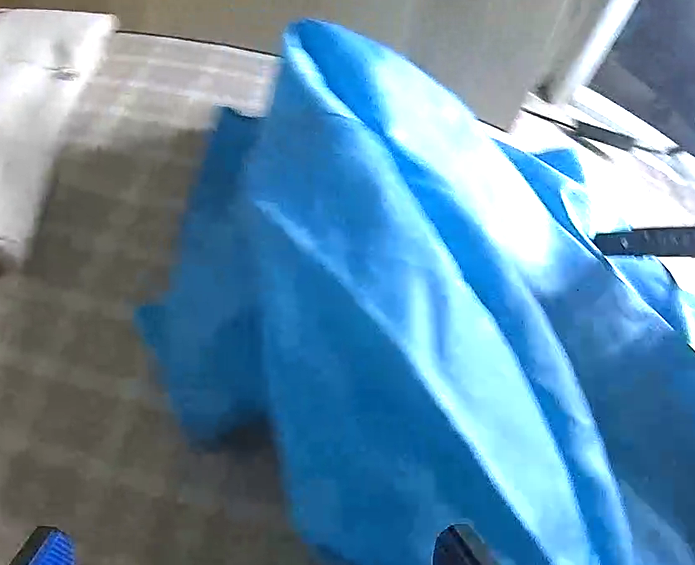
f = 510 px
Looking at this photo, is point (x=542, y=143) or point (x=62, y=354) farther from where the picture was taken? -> point (x=542, y=143)
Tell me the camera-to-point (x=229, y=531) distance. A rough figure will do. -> around 187 mm
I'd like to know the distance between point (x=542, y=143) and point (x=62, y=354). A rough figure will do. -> around 433 mm
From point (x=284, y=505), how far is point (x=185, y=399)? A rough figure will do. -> around 63 mm
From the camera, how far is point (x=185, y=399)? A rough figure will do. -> around 208 mm
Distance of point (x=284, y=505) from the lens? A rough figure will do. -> around 200 mm
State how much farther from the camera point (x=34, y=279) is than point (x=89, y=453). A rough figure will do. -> around 41 mm
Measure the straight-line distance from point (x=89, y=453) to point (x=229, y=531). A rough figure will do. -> around 70 mm
